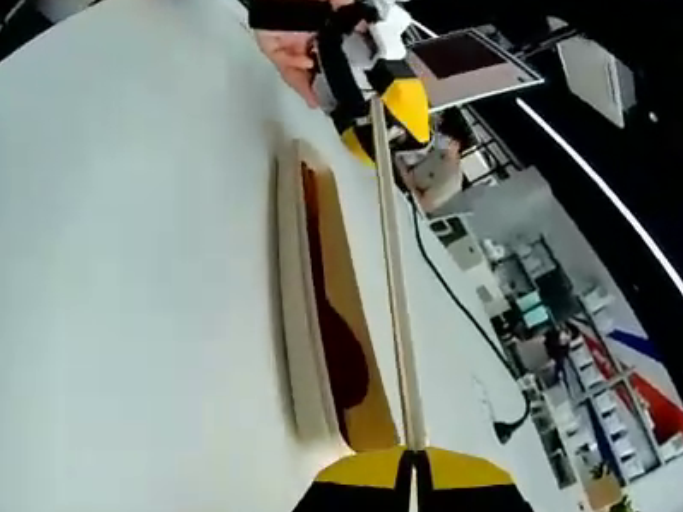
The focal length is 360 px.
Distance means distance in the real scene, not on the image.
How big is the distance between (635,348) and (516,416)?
15.424 ft

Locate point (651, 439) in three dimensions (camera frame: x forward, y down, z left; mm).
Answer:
(2781, 2251, -3705)

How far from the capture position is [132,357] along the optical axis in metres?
0.101

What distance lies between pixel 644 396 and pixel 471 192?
4167mm

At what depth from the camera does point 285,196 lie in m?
0.244

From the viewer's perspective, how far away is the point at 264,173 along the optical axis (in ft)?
0.833

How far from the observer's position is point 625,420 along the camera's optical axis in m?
3.138

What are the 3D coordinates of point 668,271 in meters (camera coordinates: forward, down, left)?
(2.606, 0.086, -3.331)

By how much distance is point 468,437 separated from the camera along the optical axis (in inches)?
12.85

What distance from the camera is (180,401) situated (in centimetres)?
10.8

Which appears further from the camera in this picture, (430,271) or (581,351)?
(581,351)

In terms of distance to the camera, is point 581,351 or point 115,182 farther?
point 581,351

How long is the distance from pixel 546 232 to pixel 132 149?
574.9 centimetres

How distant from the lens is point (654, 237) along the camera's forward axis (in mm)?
2871

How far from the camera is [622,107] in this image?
2.243 meters

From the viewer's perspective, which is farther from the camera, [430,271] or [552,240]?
[552,240]

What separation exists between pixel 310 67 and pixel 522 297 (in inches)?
154.08

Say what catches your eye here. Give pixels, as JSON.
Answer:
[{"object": "worktop", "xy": [79, 303]}, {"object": "cutlery case", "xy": [322, 312]}, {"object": "thin stick", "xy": [394, 269]}]
